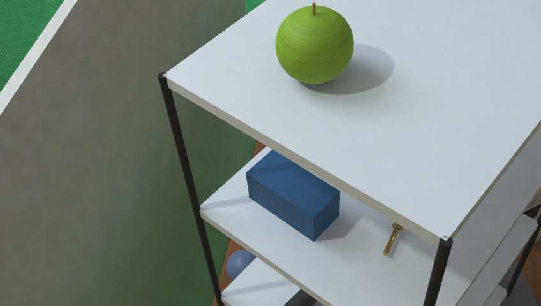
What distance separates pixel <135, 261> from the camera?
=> It's roughly 1.236 metres from the lens.
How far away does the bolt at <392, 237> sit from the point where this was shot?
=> The camera is 0.597 metres from the bolt at <392, 237>.
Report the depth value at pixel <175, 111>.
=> About 0.537 metres.
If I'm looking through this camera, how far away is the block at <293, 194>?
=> Maybe 0.599 metres.
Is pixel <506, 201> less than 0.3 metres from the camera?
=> No
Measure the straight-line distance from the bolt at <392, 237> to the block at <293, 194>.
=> ~0.105 metres
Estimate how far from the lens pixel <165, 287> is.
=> Approximately 1.439 metres.
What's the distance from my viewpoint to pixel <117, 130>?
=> 1.088 metres, roughly.
